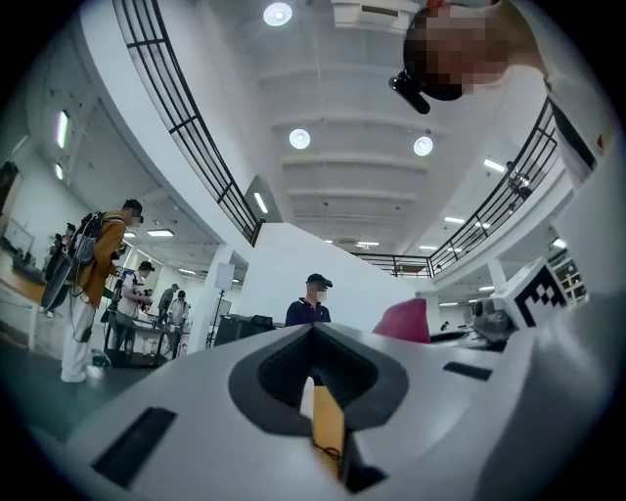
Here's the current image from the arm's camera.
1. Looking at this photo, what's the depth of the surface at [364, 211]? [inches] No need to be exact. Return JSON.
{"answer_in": 280}
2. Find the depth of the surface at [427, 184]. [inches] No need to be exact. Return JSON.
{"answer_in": 196}
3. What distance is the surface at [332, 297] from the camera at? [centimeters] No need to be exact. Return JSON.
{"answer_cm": 311}
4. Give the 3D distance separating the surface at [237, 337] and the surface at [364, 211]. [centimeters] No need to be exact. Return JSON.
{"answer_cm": 719}
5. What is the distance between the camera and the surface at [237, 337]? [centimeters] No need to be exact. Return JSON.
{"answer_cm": 208}
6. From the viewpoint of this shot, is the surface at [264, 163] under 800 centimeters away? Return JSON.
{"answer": true}
